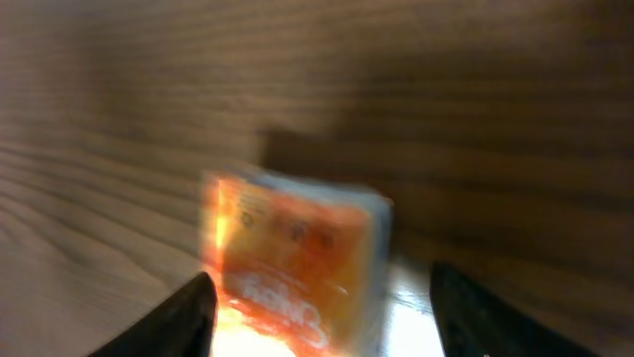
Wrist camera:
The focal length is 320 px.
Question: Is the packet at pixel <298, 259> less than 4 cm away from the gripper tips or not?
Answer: yes

